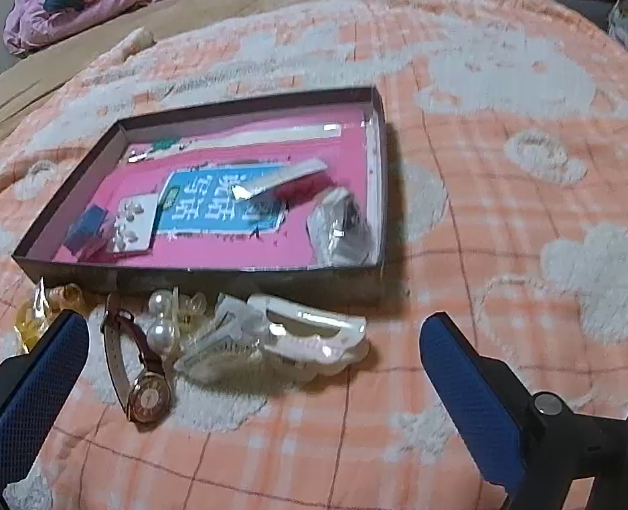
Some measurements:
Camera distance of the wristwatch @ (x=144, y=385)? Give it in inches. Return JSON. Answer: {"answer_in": 8.9}
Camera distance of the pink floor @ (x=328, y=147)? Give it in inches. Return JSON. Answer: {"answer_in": 14.8}
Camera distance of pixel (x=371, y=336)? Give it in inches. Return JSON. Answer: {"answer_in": 9.7}
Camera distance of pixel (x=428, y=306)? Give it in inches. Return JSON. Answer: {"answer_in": 9.8}
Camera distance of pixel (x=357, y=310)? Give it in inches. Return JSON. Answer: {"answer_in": 10.2}
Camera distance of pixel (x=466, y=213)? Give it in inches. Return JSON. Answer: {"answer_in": 11.2}
